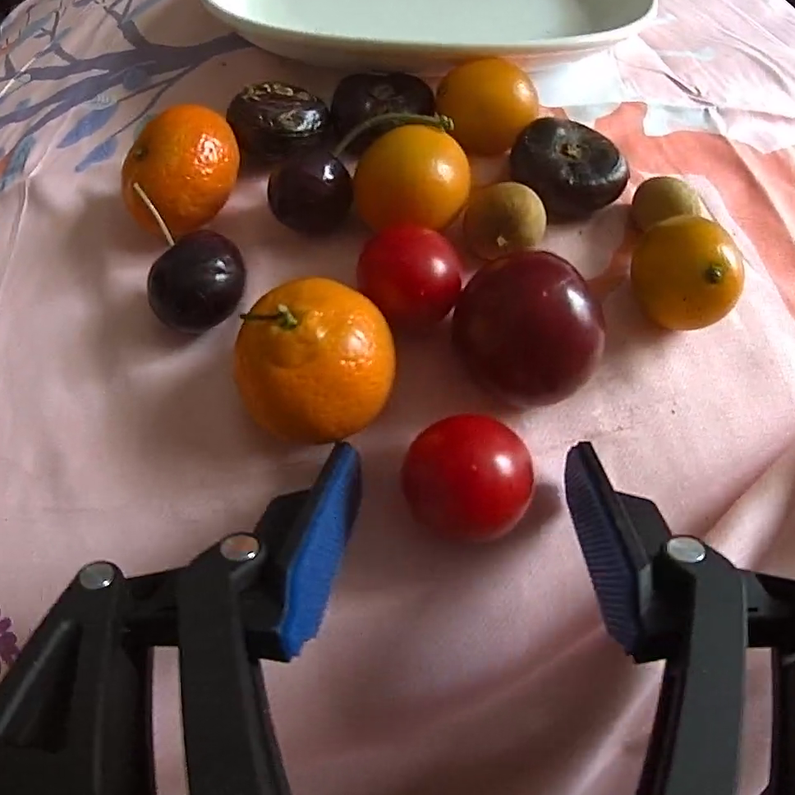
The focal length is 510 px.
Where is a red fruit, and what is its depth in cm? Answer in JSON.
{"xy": [468, 471], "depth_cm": 10.0}
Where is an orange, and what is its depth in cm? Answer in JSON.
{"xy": [313, 352], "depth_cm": 10.5}
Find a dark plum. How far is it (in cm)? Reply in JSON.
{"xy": [308, 193], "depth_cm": 14.3}
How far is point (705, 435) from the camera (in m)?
0.14
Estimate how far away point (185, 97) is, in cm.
19.4
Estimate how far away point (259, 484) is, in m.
0.12
